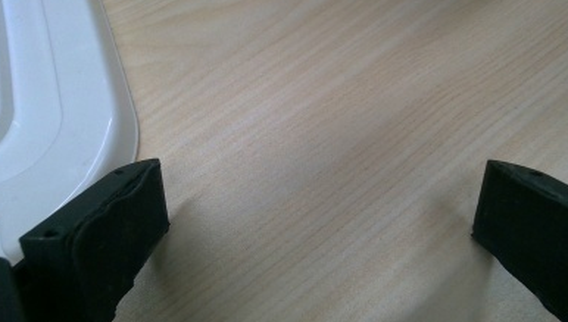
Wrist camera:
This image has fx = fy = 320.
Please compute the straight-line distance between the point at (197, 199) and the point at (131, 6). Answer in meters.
Roughly 0.10 meters.
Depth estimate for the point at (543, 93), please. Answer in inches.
Roughly 5 inches.
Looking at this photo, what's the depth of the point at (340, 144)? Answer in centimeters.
Roughly 11 centimeters.
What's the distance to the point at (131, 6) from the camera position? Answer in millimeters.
Roughly 144 millimeters.
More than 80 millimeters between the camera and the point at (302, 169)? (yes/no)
Yes.
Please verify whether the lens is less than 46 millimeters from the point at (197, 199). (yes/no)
No.
